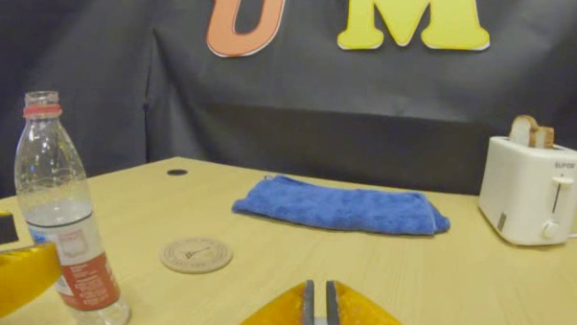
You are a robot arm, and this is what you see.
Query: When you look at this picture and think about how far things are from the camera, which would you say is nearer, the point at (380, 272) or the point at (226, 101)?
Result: The point at (380, 272)
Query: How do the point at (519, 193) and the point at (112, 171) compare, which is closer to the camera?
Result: The point at (519, 193)
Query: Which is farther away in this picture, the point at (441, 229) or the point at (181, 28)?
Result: The point at (181, 28)
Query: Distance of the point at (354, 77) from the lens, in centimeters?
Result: 76.0 centimetres
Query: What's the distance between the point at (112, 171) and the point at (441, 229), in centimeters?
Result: 132.2 centimetres
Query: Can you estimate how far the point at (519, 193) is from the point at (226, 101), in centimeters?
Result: 88.8 centimetres
